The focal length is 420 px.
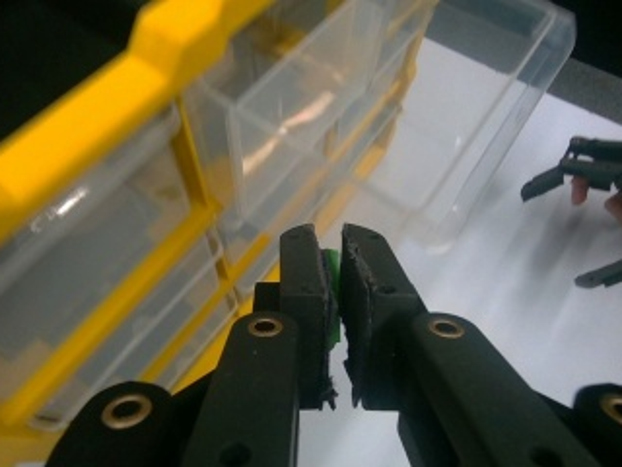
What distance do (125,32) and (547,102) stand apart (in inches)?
22.86

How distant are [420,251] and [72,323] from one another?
35.4 cm

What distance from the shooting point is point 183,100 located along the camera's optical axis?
5.46 inches

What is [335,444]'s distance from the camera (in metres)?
0.355

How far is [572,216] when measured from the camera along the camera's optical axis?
482 millimetres

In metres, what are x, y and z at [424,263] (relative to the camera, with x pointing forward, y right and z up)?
(0.442, 0.117, -0.031)

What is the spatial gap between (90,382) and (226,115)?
147 mm

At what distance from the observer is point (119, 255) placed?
0.540 ft

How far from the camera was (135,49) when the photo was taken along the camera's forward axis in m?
0.115

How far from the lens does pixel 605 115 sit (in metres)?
1.474

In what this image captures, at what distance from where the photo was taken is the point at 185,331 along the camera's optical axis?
0.878 ft

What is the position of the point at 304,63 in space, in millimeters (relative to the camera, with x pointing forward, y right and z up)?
(158, -3, 64)

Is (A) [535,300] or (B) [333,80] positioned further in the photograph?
(A) [535,300]

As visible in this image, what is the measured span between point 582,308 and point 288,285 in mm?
451

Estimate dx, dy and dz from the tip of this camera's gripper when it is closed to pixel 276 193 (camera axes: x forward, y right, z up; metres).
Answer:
(0.041, -0.018, 0.021)

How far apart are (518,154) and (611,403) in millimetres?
516

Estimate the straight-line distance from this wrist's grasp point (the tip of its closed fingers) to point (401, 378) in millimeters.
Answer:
43

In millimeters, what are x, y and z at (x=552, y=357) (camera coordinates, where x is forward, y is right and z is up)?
(407, 227, -116)

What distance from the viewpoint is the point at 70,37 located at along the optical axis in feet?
0.389

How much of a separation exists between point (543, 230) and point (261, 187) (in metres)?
0.415

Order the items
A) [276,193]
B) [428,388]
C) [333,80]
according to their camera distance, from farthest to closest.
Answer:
[333,80] → [276,193] → [428,388]

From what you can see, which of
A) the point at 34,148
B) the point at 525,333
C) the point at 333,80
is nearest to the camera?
the point at 34,148

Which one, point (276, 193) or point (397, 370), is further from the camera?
point (276, 193)

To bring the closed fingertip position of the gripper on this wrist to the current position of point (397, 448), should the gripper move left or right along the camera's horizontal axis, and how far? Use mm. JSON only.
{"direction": "right", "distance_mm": 67}

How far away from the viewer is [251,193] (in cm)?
16.7

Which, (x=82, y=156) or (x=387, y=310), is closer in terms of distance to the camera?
(x=387, y=310)

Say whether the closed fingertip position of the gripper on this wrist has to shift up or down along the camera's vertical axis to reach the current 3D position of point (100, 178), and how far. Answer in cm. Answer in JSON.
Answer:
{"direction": "up", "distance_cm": 2.2}
